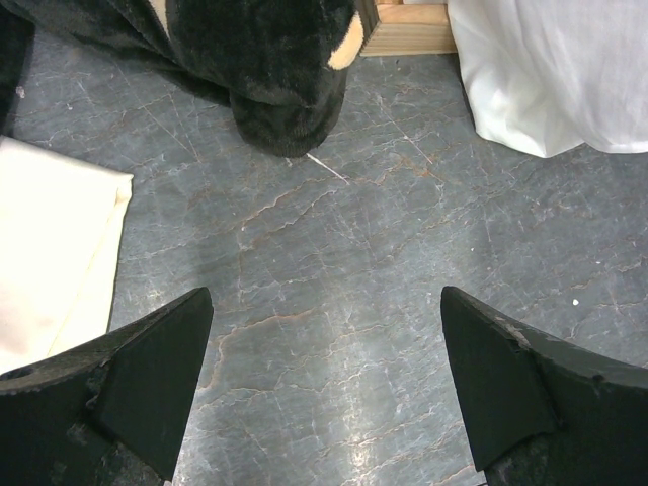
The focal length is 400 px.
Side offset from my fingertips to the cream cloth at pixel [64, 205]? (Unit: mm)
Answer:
192 mm left
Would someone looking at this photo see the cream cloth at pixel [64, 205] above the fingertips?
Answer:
yes
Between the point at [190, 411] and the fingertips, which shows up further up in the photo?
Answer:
the fingertips
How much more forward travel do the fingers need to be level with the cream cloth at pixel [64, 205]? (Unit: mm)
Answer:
125 mm
